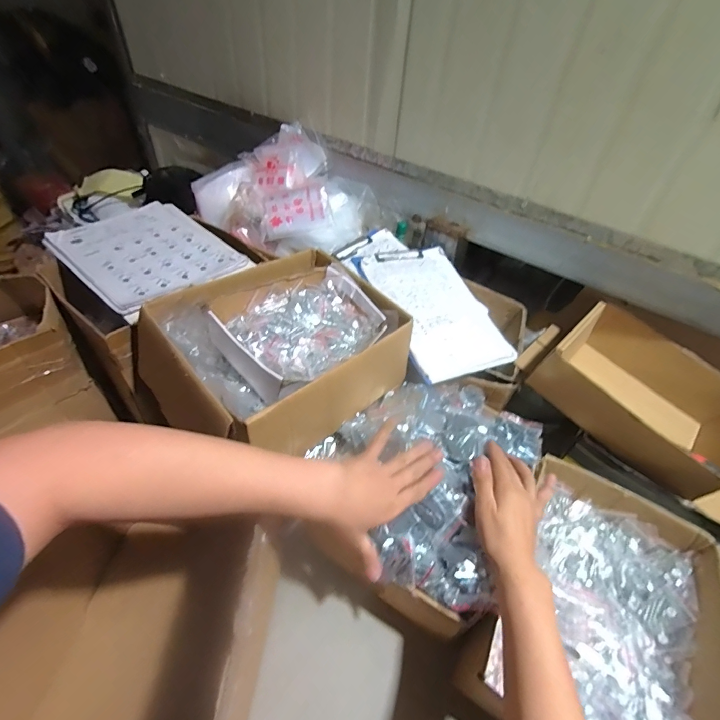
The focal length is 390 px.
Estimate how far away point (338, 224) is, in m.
0.80
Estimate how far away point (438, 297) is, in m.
0.76
